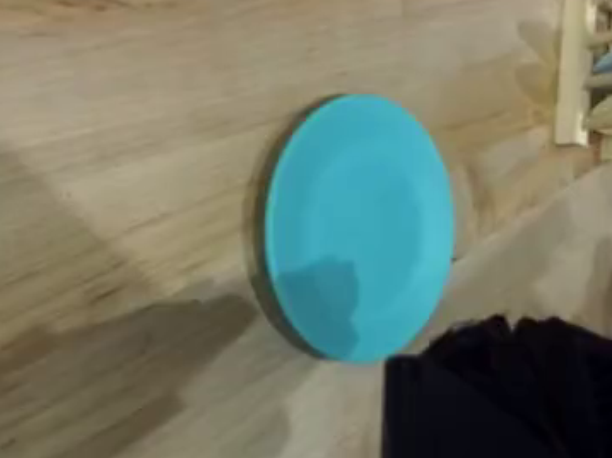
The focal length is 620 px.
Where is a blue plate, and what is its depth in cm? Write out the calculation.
Location: (361, 207)
Opposite edges: (359, 96), (359, 361)
Span in the image = 361 − 96 = 265 px
Physical span ≈ 11.3 cm
Distance from the camera = focal length × physical span ÷ span in the image = 620 × 11.3 ÷ 265 = 26.4 cm
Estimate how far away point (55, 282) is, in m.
0.19
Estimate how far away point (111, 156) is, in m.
0.20
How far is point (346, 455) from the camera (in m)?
0.28
